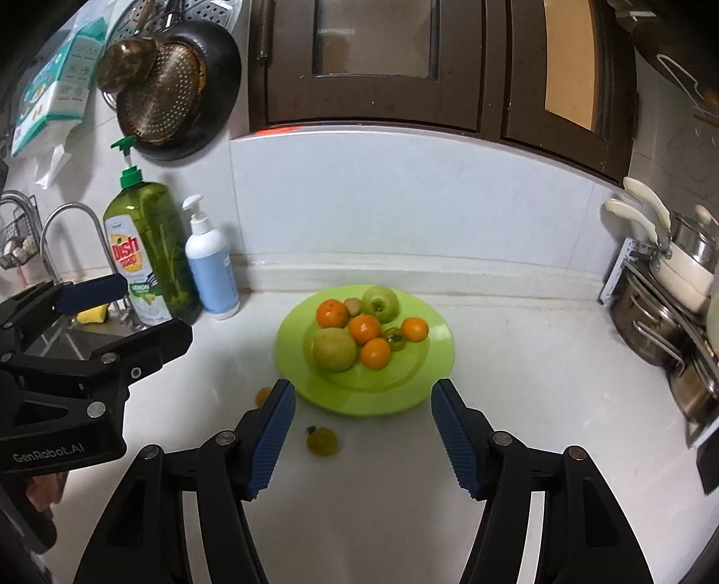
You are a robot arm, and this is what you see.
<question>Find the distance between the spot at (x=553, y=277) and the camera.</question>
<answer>The distance from the camera to the spot at (x=553, y=277) is 43.7 cm.</answer>
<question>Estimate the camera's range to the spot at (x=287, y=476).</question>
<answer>Measured from the camera, the spot at (x=287, y=476) is 22.0 cm away.</answer>
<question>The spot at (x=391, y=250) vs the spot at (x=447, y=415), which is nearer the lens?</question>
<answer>Comparing the spot at (x=391, y=250) with the spot at (x=447, y=415), the nearer to the camera is the spot at (x=447, y=415).</answer>
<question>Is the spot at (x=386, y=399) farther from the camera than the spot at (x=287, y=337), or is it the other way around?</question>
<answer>As for the spot at (x=386, y=399) and the spot at (x=287, y=337), the farther away is the spot at (x=287, y=337).</answer>
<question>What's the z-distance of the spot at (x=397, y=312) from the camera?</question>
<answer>The spot at (x=397, y=312) appears at a camera distance of 37.6 cm.</answer>
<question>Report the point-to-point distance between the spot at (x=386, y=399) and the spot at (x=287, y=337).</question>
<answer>The distance separating the spot at (x=386, y=399) and the spot at (x=287, y=337) is roughly 15.0 cm.</answer>
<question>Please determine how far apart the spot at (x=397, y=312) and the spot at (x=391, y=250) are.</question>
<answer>The Euclidean distance from the spot at (x=397, y=312) to the spot at (x=391, y=250) measures 10.9 cm.</answer>
